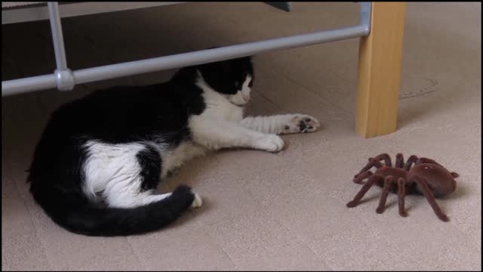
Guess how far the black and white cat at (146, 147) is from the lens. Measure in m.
1.63 m.
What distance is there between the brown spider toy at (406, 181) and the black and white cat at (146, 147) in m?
0.45 m.
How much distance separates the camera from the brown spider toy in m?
1.58 m.
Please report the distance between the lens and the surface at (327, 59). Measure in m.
2.33 m.
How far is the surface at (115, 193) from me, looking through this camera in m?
1.56 m.
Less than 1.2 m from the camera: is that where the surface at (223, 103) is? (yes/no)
No.
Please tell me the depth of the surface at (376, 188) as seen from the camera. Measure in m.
1.64 m.
